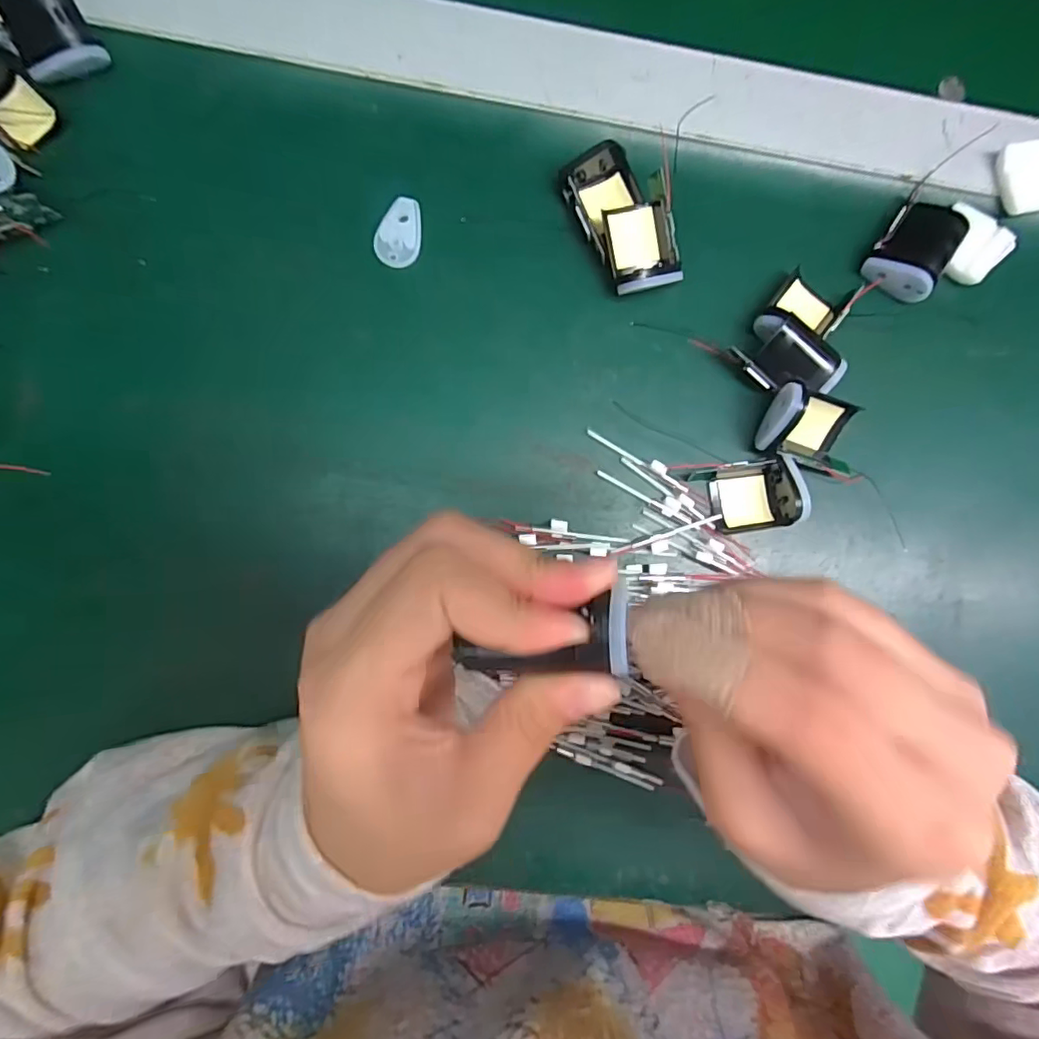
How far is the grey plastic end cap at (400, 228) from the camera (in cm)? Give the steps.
Opposite edges: (400, 196), (400, 269)
Real size: about 3.8 cm
Size in the image = 269 - 196 = 73 px
Focal length: about 560 px
Distance from the camera = focal length * real size / size in the image = 560 * 3.8 / 73 = 29.2 cm
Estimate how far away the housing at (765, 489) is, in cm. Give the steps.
Opposite edges: (709, 507), (806, 484)
Real size: about 5.0 cm
Size in the image = sqrt((806 - 709)^2 + (507 - 484)^2) = 100 px
Distance from the camera = focal length * real size / size in the image = 560 * 5.0 / 100 = 28.0 cm
